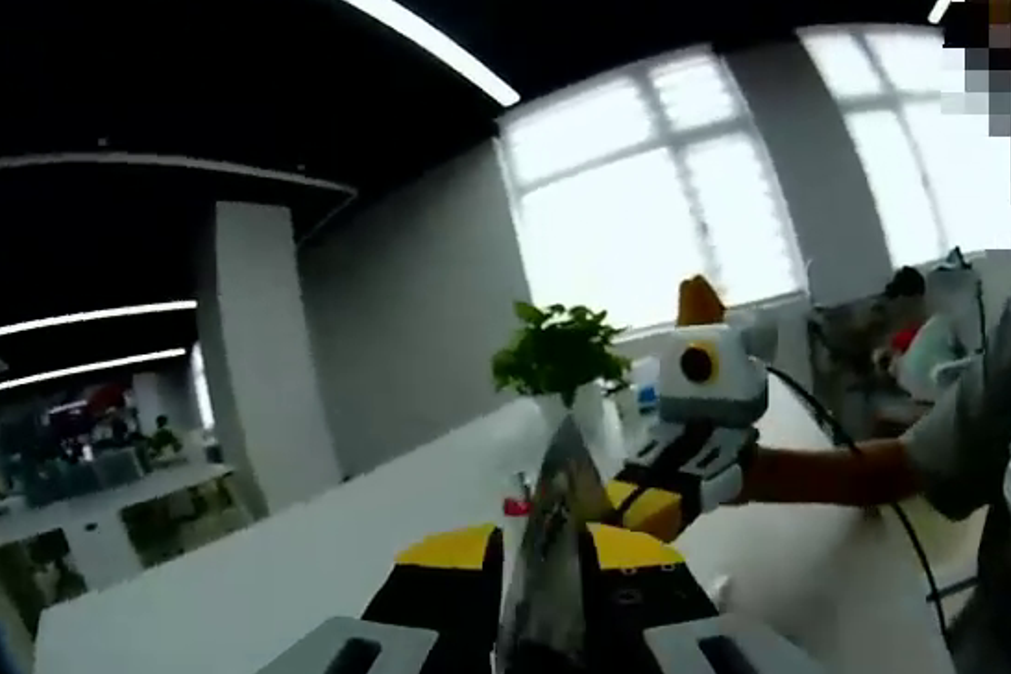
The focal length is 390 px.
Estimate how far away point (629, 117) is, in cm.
222.0
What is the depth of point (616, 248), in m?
2.39
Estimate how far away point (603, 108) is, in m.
2.28
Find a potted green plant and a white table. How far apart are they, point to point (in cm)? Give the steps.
Potted green plant: pixel (559, 353), depth ≈ 98.5 cm
White table: pixel (292, 584), depth ≈ 44.4 cm
Difference across the image ≈ 56.6 cm
Depth difference = 98.5 - 44.4 = 54.1 cm
Straight-line distance = sqrt(difference across the image^2 + depth difference^2) = sqrt(56.6^2 + 54.1^2) = 78.3 cm
